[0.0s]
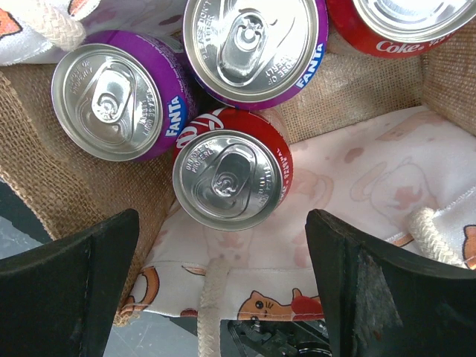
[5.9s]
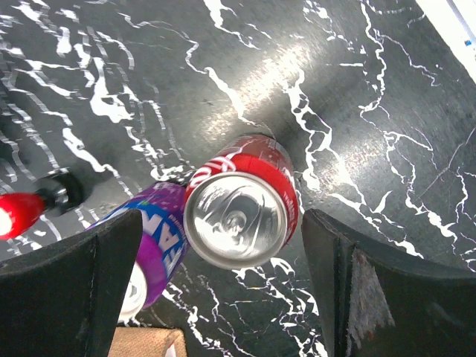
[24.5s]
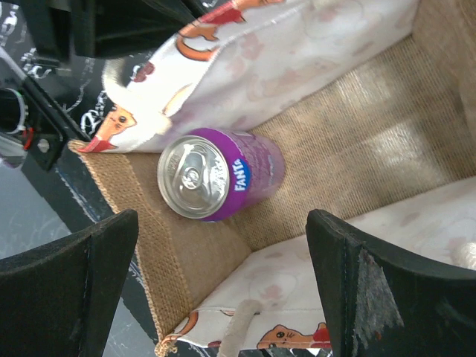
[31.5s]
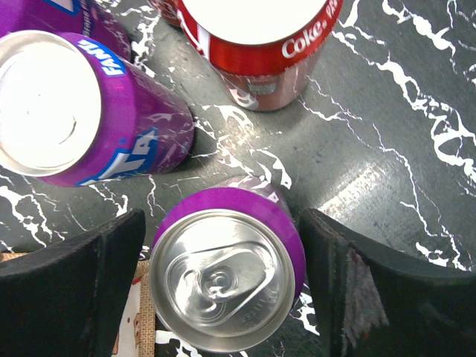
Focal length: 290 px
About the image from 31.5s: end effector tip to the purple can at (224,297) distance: 2 inches
